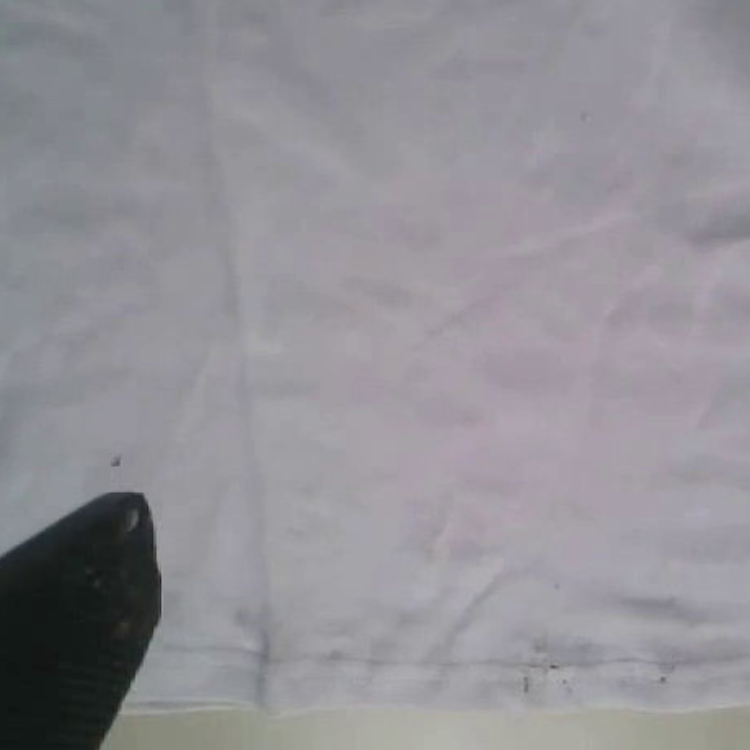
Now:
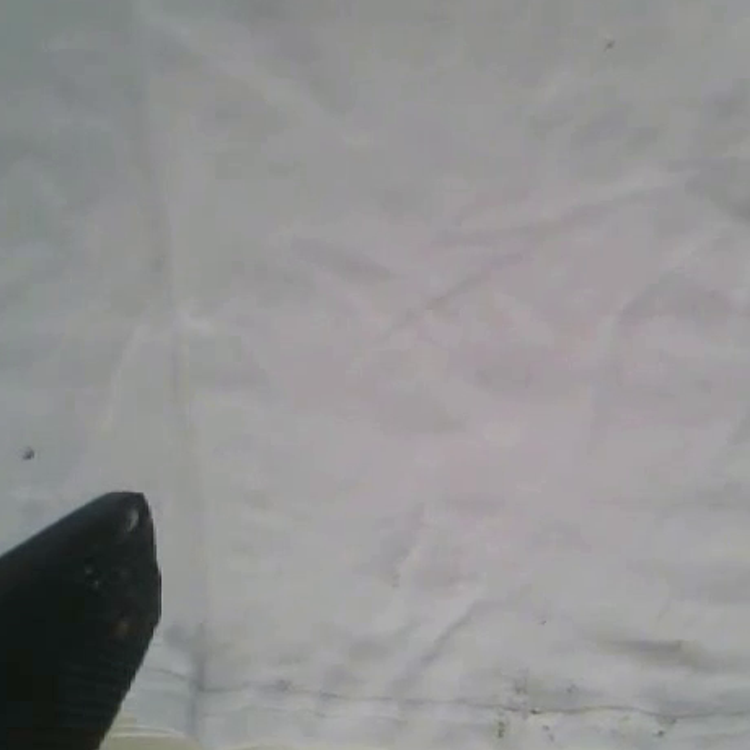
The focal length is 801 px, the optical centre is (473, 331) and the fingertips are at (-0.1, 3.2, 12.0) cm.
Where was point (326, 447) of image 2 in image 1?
[368, 443]
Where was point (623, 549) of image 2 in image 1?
[621, 519]
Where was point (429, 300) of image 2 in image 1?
[450, 318]
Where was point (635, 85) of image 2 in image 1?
[603, 144]
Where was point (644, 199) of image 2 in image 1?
[616, 231]
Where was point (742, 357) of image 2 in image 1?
[704, 355]
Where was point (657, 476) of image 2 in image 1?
[644, 456]
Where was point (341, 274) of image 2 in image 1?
[377, 299]
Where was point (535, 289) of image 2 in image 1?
[535, 305]
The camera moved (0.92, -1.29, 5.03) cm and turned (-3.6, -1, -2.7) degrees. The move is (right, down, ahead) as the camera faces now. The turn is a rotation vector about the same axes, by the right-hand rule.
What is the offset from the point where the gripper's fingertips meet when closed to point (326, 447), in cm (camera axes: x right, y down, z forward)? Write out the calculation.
In image 1: (368, 443)
Lens distortion: small
Without the rotation = (368, 443) rotated by (3.6, 1, 2.7) degrees = (379, 387)
Disparity in y = 387 - 447 = -60 px
Pixels from centre = 387 - 331 = 56 px
Depth = (focal length · move down - pixels from centre · move ahead) / disparity = (801 · (-1.29) - 56 · 5.03) / (-60) = (-1033.29 - 281.68) / (-60) = -1314.97 / (-60) = 21.9 cm
Right of the camera = (x - centre x) · depth / focal length = (326 - 473) · 21.9 / 801 = -4.0 cm
Down from the camera = (y - centre y) · depth / focal length = (447 - 331) · 21.9 / 801 = 3.2 cm
Offset = (right, down, depth) - fingertips = (-4.0, 3.2, 21.9) - (-0.1, 3.2, 12.0) = (-3.9, 0.0, 9.9) cm
Between the fingers? no
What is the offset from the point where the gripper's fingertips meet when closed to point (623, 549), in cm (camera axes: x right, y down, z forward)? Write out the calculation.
In image 1: (621, 519)
Lens distortion: small
Without the rotation = (621, 519) rotated by (3.6, 1, 2.7) degrees = (626, 474)
Disparity in y = 474 - 549 = -75 px
Pixels from centre = 474 - 331 = 143 px
Depth = (focal length · move down - pixels from centre · move ahead) / disparity = (801 · (-1.29) - 143 · 5.03) / (-75) = (-1033.29 - 719.29) / (-75) = -1752.58 / (-75) = 23.4 cm
Right of the camera = (x - centre x) · depth / focal length = (623 - 473) · 23.4 / 801 = 4.4 cm
Down from the camera = (y - centre y) · depth / focal length = (549 - 331) · 23.4 / 801 = 6.4 cm
Offset = (right, down, depth) - fingertips = (4.4, 6.4, 23.4) - (-0.1, 3.2, 12.0) = (4.5, 3.2, 11.4) cm
Between the fingers? no
